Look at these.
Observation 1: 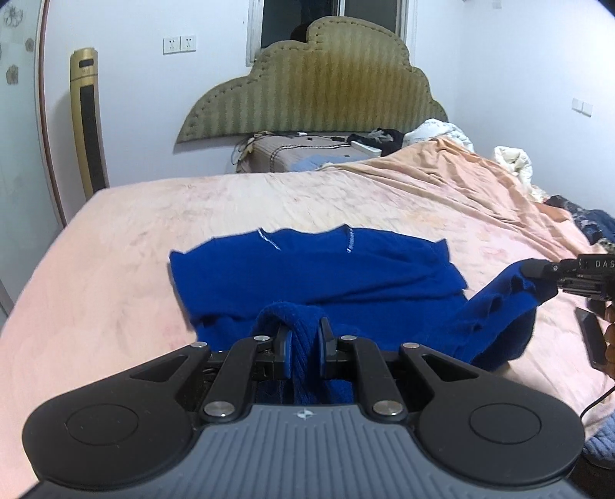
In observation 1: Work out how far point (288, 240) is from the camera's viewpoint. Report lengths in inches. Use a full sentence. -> Point (288, 240) has a depth from the camera of 20.1in.
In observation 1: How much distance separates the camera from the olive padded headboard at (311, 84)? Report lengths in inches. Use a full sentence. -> The olive padded headboard at (311, 84) lies at roughly 57.6in from the camera.
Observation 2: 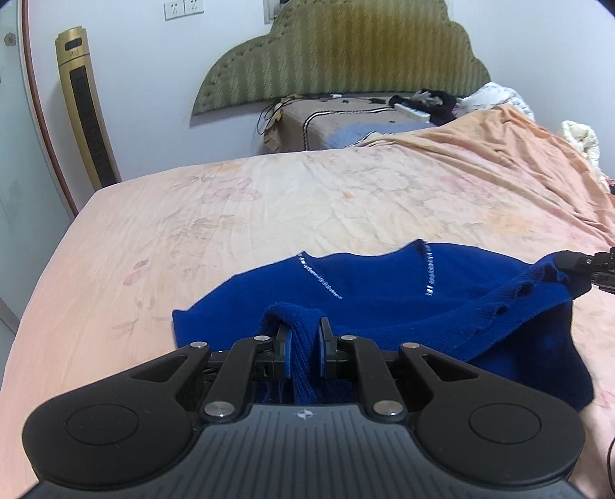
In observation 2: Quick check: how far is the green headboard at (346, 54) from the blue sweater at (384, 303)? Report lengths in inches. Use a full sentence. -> The estimated distance from the blue sweater at (384, 303) to the green headboard at (346, 54) is 55.2in.
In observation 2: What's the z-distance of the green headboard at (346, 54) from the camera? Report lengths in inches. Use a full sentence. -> The z-distance from the camera to the green headboard at (346, 54) is 47.1in.
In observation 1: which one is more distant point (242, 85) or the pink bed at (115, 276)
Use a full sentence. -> Between point (242, 85) and the pink bed at (115, 276), the object deeper in the scene is point (242, 85).
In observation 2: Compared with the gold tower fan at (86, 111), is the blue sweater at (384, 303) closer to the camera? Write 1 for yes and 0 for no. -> 1
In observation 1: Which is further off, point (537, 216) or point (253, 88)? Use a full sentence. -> Comparing point (253, 88) and point (537, 216), the more distant object is point (253, 88).
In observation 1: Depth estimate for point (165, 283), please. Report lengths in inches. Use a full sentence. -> Along the camera's viewing axis, point (165, 283) is 15.6in out.
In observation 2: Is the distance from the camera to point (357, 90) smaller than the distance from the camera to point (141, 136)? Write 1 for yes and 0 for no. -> 0
